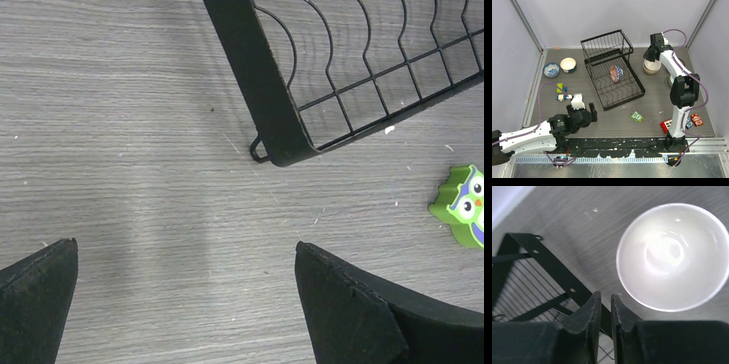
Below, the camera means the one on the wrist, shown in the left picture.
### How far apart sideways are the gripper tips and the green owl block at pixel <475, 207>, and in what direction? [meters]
About 0.241 meters to the right.

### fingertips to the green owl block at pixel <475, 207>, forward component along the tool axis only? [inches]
Still 4.5 inches.

